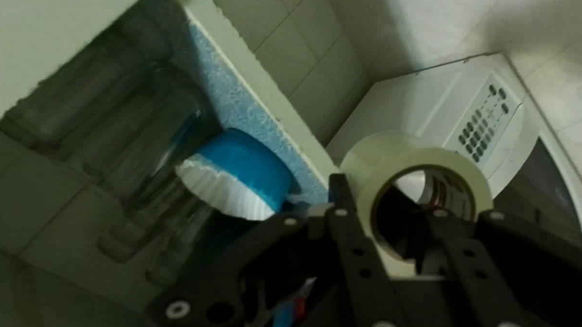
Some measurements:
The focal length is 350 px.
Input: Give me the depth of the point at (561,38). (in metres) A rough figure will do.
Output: That's 0.46 metres.
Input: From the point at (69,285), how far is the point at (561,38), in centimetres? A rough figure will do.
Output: It comes to 74 centimetres.
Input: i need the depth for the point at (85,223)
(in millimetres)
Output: Its depth is about 490 millimetres.
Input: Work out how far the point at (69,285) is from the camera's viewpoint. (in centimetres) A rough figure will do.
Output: I'd estimate 49 centimetres.
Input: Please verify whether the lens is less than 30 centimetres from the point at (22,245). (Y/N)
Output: N
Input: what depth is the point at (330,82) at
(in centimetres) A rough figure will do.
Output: The camera is 73 centimetres from the point at (330,82).
